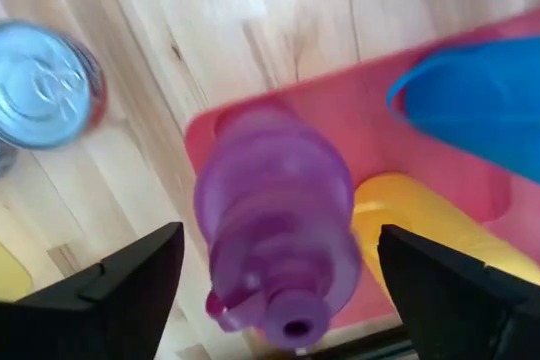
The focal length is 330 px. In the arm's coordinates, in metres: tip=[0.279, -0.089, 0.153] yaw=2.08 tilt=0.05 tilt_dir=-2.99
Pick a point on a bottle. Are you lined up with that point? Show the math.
Bottle: at (273, 193)
Where the gripper would land: (281, 237)
Offset right in the image ≈ -0.002 m
Offset up in the image ≈ 0.014 m
Image right, in the arm's axes = (cos(yaw), sin(yaw)) = (cos(2.08), sin(2.08)) = (-0.487, 0.873)
Image up, in the arm's axes = (-sin(yaw), cos(yaw)) = (-0.873, -0.487)
Move = offset right × image right + offset up × image up = -0.002 × (-0.487, 0.873) + 0.014 × (-0.873, -0.487) = (-0.011, -0.009) m
Target = tip + move = (0.279, -0.089) + (-0.011, -0.009) = (0.268, -0.098) m
Length of the move = √((-0.011)² + (-0.009)²) = 0.014 m
Lined up (within 0.02 m)? 0.014 < 0.02, so yes
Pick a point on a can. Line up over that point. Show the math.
Can: at (33, 79)
Where the gripper would land: (281, 237)
Offset right in the image ≈ -0.157 m
Offset up in the image ≈ 0.050 m
Image right, in the arm's axes = (cos(yaw), sin(yaw)) = (cos(2.08), sin(2.08)) = (-0.487, 0.873)
Image up, in the arm's axes = (-sin(yaw), cos(yaw)) = (-0.873, -0.487)
Move = offset right × image right + offset up × image up = -0.157 × (-0.487, 0.873) + 0.050 × (-0.873, -0.487) = (0.033, -0.161) m
Target = tip + move = (0.279, -0.089) + (0.033, -0.161) = (0.312, -0.250) m
Length of the move = √(0.033² + (-0.161)²) = 0.164 m
Lined up before moving (within 0.02 m)? 0.164 ≥ 0.02, so no
